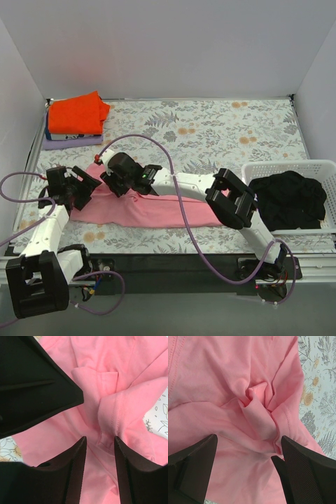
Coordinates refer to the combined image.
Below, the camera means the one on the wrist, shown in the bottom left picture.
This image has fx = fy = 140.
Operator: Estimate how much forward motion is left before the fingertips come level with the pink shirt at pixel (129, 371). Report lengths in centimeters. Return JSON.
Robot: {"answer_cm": 10.3}
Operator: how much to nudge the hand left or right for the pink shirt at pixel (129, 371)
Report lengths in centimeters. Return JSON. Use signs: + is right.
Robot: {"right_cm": 4.2}
